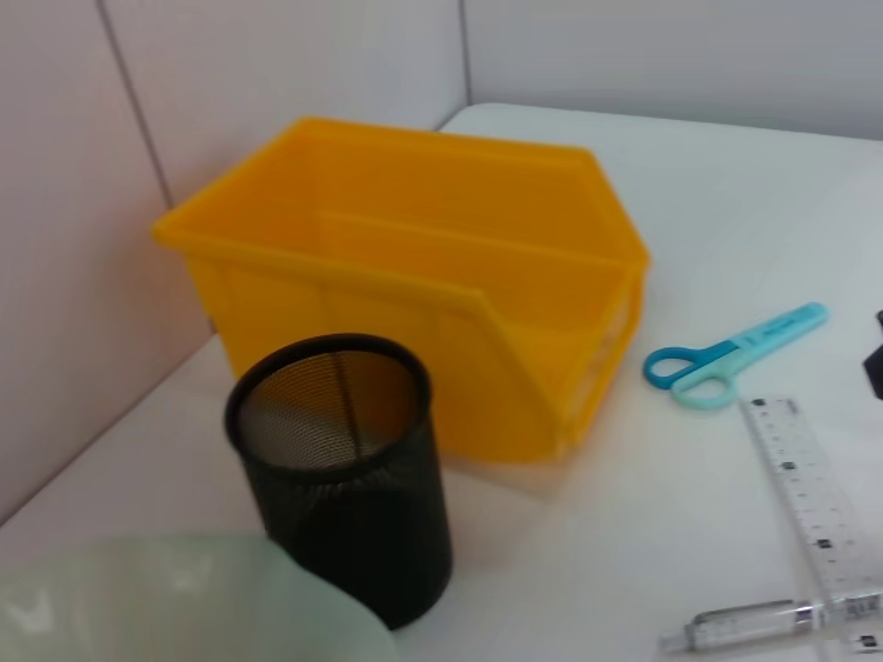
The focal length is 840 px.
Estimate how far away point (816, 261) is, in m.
0.533
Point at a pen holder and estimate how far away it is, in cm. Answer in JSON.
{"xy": [346, 490], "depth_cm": 30.4}
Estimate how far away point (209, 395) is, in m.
0.496
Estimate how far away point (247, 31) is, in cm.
52.4
